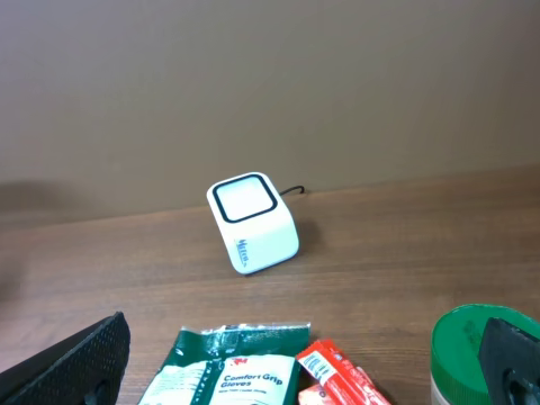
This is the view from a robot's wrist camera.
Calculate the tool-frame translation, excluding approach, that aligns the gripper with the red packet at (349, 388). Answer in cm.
3.0cm right; 15.0cm down
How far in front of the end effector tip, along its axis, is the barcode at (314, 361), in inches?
approximately 5.1in
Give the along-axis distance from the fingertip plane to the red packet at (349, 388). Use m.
approximately 0.102m
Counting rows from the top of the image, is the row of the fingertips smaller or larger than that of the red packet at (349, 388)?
smaller
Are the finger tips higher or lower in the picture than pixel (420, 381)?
higher
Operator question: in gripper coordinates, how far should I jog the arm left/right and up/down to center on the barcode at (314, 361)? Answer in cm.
0.7cm right; 15.6cm down
